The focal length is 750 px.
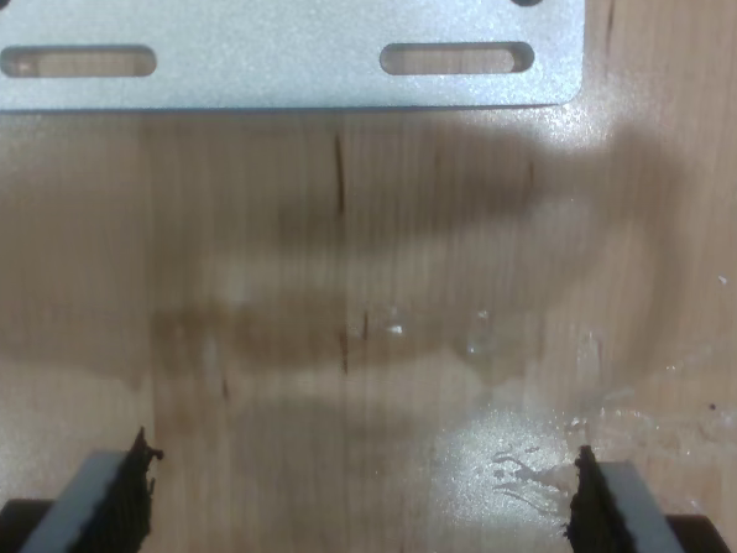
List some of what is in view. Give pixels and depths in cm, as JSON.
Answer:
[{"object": "slotted metal plate", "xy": [272, 40], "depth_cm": 14.0}]

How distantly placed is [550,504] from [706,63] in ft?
0.33

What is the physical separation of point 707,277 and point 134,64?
0.12 m

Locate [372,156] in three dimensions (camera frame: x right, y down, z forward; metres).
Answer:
(0.001, -0.025, 0.154)

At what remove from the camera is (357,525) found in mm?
172

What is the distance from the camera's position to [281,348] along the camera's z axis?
0.16 metres

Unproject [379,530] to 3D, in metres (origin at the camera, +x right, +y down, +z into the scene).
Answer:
(0.002, 0.058, 0.172)

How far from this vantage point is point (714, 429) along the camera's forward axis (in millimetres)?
170

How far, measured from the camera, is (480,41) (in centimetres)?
14.1

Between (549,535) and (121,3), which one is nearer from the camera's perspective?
(121,3)

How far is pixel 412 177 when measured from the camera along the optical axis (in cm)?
15.5

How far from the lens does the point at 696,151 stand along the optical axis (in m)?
0.16

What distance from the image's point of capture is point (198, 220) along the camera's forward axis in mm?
156

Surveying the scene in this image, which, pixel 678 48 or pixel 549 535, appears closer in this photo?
pixel 678 48

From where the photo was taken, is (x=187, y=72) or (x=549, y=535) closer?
(x=187, y=72)

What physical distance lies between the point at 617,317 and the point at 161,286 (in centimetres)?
9.8

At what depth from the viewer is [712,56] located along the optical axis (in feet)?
0.50

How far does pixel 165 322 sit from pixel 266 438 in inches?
1.33
